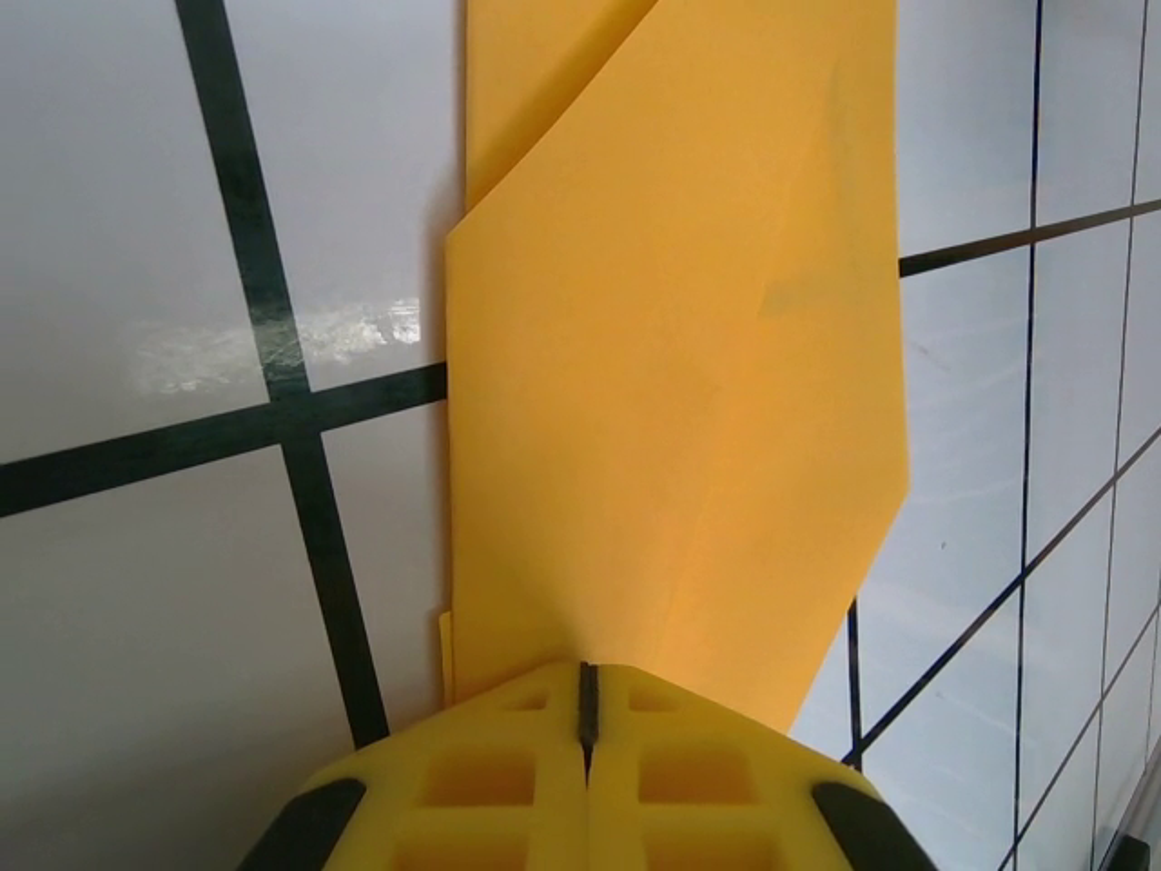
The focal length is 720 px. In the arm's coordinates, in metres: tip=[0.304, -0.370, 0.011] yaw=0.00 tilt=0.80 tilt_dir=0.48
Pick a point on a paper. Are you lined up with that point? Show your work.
Paper: pixel (675, 354)
Spot straight below the gripper: (570, 691)
Gap right in the picture ~ 0.016 m
Gap up in the picture ~ 0.045 m
Picture right, in the arm's axes = (cos(yaw), sin(yaw)) = (cos(0.00), sin(0.00)) = (1.000, 0.000)
Picture up, in the arm's axes = (-sin(yaw), cos(yaw)) = (0.000, 1.000)
Move = gap right * picture right + gap up * picture up = 0.016 * (1.000, 0.000) + 0.045 * (0.000, 1.000) = (0.016, 0.045) m
Target = tip + move = (0.304, -0.370) + (0.016, 0.045) = (0.320, -0.325) m
Distance to move = sqrt(0.016**2 + 0.045**2) = 0.048 m
Lined up (within 0.02 m)? 0.048 >= 0.02, so no
